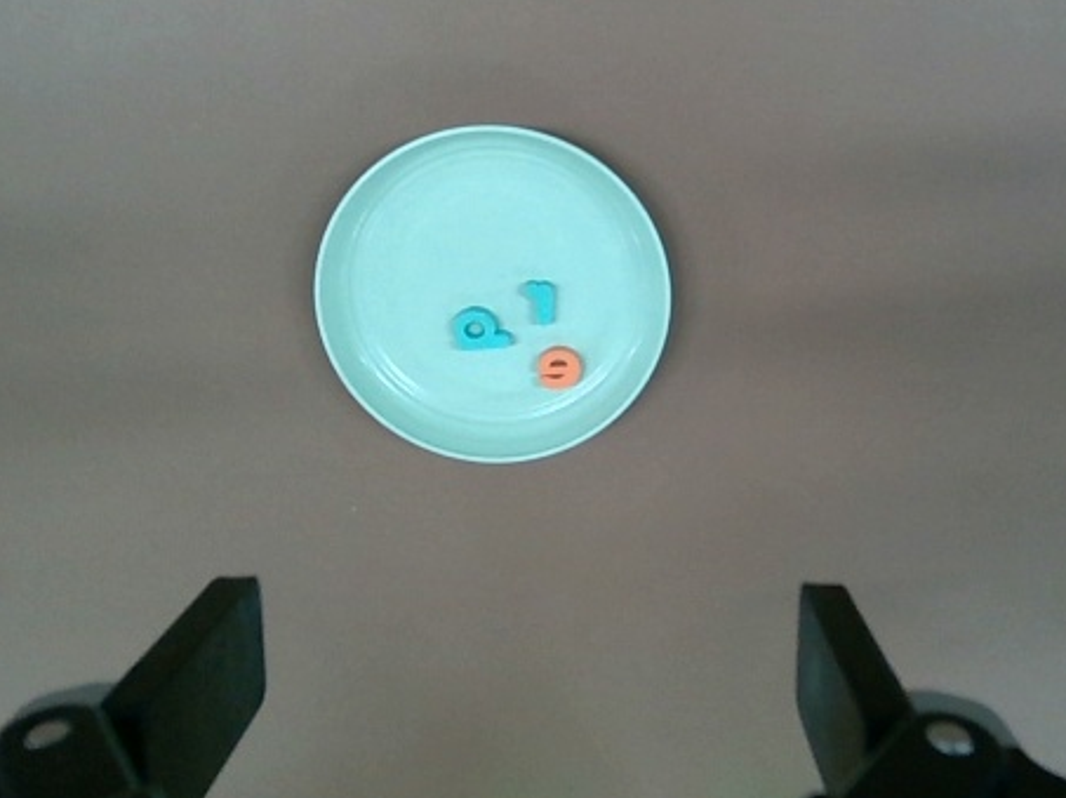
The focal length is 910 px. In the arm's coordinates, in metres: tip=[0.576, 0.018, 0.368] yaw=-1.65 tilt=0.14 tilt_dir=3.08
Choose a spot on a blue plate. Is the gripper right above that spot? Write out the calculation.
Blue plate: at (485, 250)
Spot straight below the gripper: (570, 211)
Error right in the picture ≈ -0.049 m
Error up in the picture ≈ -0.023 m
Picture right, in the arm's axes = (cos(yaw), sin(yaw)) = (cos(-1.65), sin(-1.65)) = (-0.079, -0.997)
Picture up, in the arm's axes = (-sin(yaw), cos(yaw)) = (0.997, -0.079)
Move = error right × picture right + error up × picture up = -0.049 × (-0.079, -0.997) + (-0.023) × (0.997, -0.079) = (-0.019, 0.051) m
New position = tip + move = (0.576, 0.018) + (-0.019, 0.051) = (0.557, 0.069) m
Length of the move = √((-0.019)² + 0.051²) = 0.054 m
Lined up (within 0.02 m)? 0.054 ≥ 0.02, so no
